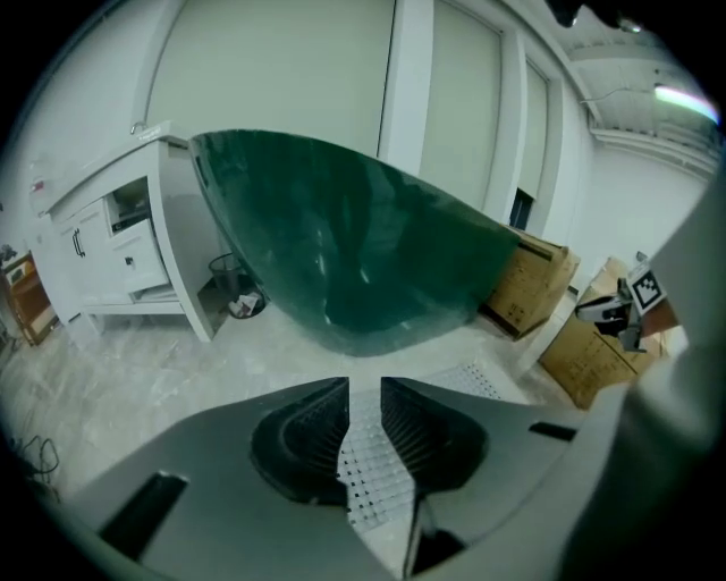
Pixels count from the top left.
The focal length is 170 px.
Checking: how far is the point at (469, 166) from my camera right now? I'd estimate 39.8 inches.
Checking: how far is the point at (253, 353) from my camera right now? I'd estimate 23.2 inches.
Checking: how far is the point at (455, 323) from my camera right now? I'd estimate 30.6 inches.
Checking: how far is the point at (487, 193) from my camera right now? I'd estimate 45.0 inches.
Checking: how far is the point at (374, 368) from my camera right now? I'd estimate 23.8 inches.
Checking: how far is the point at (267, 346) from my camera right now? I'd estimate 24.8 inches.
